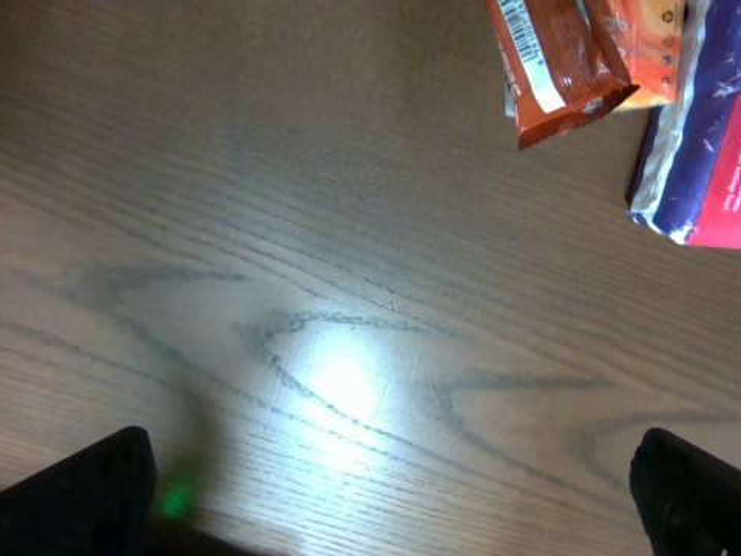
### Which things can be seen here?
A brown-red wrapper, an orange packet, a purple and pink package, a wood-grain surface and two black gripper tips.

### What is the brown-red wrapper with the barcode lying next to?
The orange packet.

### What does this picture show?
A wrist or gripper camera looks down at a wood-grain surface with a few colorful wrappers at the upper right, and dark gripper fingertips at the lower edges.

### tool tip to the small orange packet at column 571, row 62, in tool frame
Right by 7.3 cm, up by 6.2 cm, forward by 14.6 cm.

